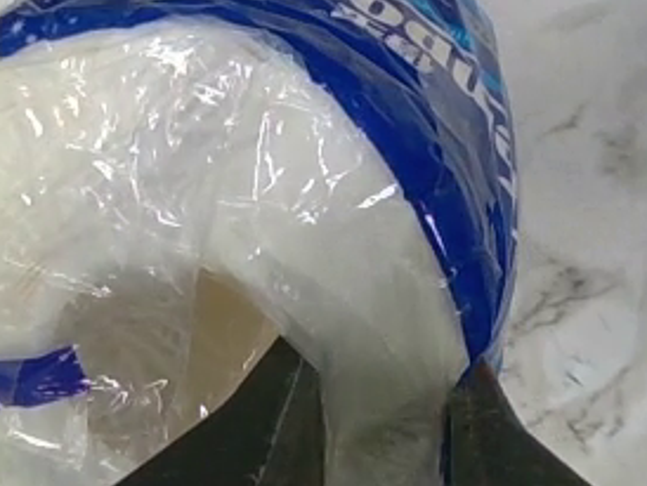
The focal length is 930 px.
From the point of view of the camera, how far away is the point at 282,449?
0.325 ft

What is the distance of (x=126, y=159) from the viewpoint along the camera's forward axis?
0.398 ft

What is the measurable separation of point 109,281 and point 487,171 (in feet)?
0.19

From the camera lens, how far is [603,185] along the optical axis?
270mm

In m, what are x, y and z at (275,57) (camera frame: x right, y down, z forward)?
(-0.006, -0.022, 0.113)

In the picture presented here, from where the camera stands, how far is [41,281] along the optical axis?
5.12 inches

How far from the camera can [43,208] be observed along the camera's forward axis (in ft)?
0.41

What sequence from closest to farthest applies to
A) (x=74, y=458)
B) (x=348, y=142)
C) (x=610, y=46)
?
1. (x=348, y=142)
2. (x=74, y=458)
3. (x=610, y=46)

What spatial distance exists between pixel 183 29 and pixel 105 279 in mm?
35

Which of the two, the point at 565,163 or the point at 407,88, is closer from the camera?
the point at 407,88

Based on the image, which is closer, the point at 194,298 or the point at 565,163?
the point at 194,298

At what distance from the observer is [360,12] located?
13.6 cm

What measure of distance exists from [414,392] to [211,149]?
0.139 feet

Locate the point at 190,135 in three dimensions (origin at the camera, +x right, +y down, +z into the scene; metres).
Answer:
(-0.016, -0.013, 0.119)

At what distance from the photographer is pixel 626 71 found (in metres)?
0.26

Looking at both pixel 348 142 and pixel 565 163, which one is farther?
pixel 565 163

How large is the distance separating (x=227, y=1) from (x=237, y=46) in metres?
0.01

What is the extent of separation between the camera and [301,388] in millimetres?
120

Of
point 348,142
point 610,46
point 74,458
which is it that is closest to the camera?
point 348,142

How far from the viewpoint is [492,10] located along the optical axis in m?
0.26

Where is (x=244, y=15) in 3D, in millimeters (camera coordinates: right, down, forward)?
(-9, -28, 117)

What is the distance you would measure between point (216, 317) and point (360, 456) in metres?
0.03

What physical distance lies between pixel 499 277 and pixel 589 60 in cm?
14.9
